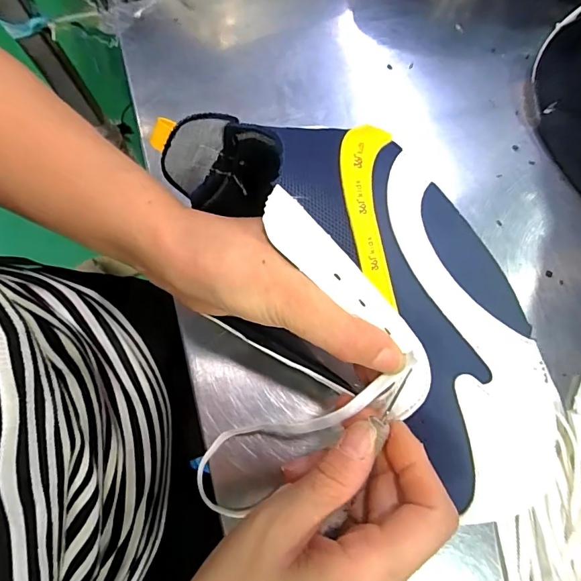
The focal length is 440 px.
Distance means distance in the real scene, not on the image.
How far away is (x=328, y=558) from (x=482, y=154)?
321 millimetres

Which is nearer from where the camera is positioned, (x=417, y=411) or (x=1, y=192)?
(x=417, y=411)

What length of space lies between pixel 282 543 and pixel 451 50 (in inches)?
15.91

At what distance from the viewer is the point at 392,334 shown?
203 mm

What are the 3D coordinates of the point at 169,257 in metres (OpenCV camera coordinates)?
(-0.055, -0.015, 0.201)

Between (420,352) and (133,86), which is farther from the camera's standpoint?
(133,86)

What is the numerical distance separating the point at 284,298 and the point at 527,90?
12.54 inches

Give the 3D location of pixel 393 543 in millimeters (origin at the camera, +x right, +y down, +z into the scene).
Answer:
(38, 92, 160)

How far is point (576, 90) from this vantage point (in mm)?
360

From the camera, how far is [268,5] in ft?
1.291

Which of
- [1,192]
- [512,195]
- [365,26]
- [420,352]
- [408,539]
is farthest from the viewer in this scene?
[365,26]

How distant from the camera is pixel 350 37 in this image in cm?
38.2

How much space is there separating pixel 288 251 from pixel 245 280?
23mm

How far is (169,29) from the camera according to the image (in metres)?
0.387

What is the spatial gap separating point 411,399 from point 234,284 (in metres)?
0.098

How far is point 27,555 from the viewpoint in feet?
0.525

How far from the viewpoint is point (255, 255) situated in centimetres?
19.4

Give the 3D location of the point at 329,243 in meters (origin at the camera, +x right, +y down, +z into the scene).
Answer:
(0.017, -0.021, 0.195)

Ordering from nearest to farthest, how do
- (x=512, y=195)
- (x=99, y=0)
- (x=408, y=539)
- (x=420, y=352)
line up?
1. (x=408, y=539)
2. (x=420, y=352)
3. (x=512, y=195)
4. (x=99, y=0)

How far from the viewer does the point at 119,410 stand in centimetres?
34.1

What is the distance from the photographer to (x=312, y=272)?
0.197m

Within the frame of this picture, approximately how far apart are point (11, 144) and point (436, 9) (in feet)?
1.226
